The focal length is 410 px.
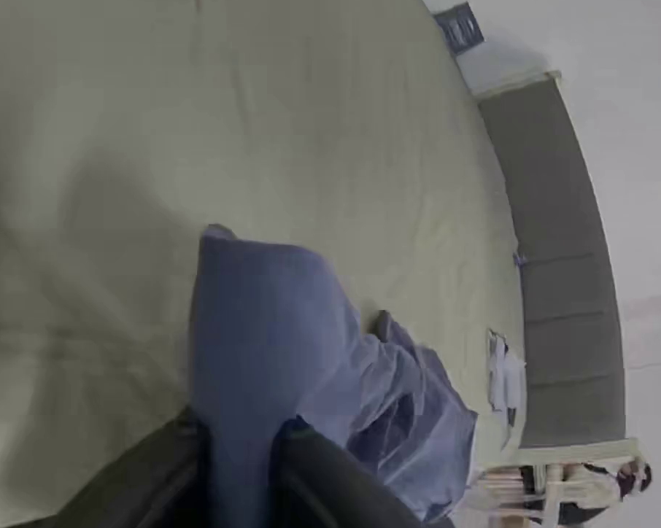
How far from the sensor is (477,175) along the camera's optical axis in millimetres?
920

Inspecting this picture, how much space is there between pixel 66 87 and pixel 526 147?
1.328 meters

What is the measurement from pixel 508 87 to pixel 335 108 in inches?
49.68

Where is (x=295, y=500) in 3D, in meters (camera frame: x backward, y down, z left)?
(-0.077, 0.049, 0.005)

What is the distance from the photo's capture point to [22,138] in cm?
11.1

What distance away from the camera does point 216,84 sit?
0.671ft

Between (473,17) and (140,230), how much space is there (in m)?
1.340

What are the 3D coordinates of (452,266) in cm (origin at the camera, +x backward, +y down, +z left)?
(-58.9, 0.5, -17.7)

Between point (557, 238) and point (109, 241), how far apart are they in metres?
1.178

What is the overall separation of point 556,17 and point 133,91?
4.707 feet

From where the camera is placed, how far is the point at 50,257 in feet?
0.396

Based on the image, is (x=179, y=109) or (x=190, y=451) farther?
(x=179, y=109)

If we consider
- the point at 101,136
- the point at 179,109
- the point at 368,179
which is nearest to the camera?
the point at 101,136

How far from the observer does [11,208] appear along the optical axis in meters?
0.108

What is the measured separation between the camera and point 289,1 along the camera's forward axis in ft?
0.948

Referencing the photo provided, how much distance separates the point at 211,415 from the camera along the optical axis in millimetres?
98

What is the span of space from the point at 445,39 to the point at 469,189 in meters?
0.623

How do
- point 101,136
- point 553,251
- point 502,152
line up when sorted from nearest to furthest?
point 101,136 → point 553,251 → point 502,152

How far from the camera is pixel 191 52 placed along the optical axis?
0.620ft

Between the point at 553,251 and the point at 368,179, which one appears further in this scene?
the point at 553,251

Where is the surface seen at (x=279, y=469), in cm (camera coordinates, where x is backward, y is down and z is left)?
(-8.4, 4.5, 1.0)

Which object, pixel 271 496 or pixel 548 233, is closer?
pixel 271 496

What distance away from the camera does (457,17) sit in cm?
112.1
